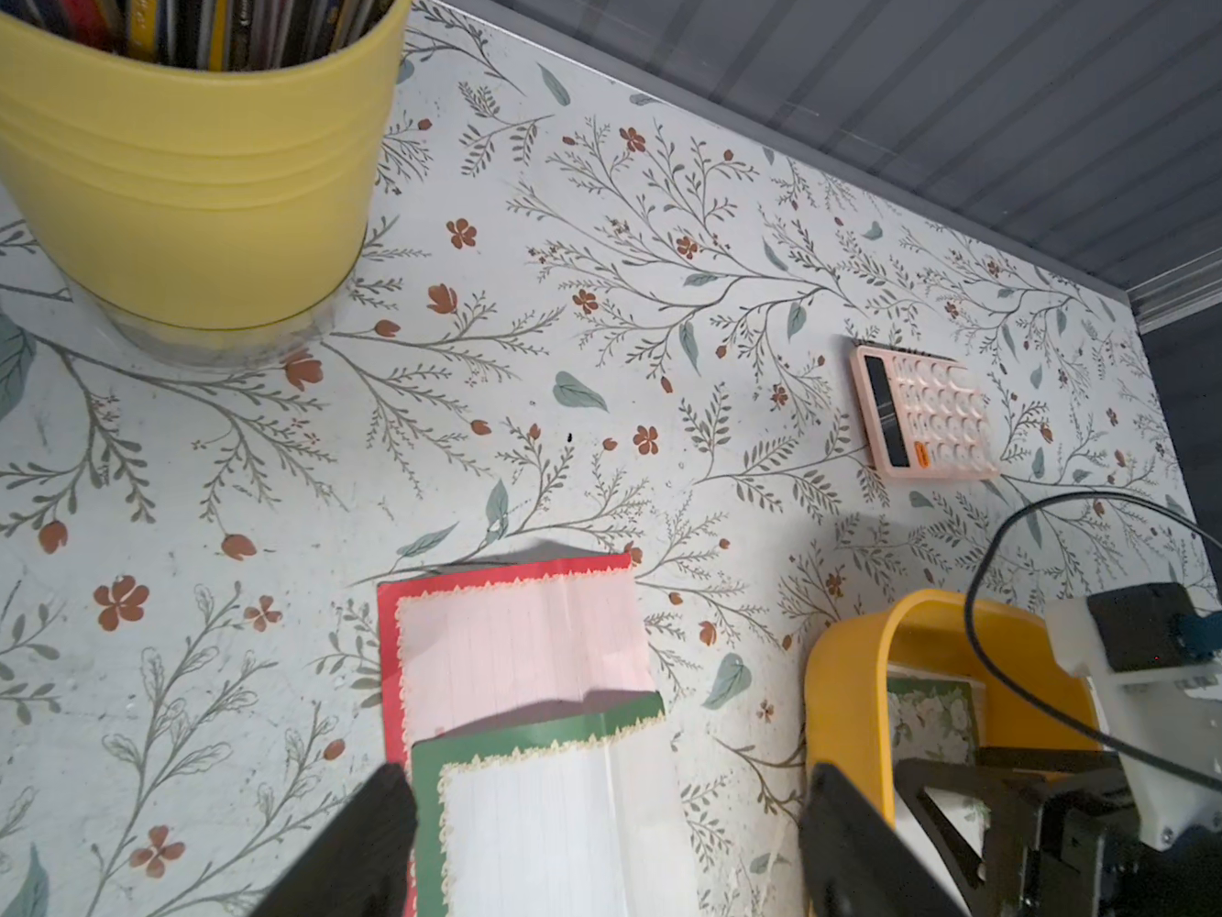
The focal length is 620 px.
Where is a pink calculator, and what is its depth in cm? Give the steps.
Position in the image: (919, 392)
Edge pixels: (912, 350), (935, 479)
Apparent size = sqrt((935 - 912)**2 + (479 - 350)**2) = 131 px
True size ~ 8.8 cm
Depth = focal length * true size / apparent size = 620 * 8.8 / 131 = 41.6 cm
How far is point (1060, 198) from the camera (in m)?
0.577
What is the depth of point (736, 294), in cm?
39.8
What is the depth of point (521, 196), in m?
0.345
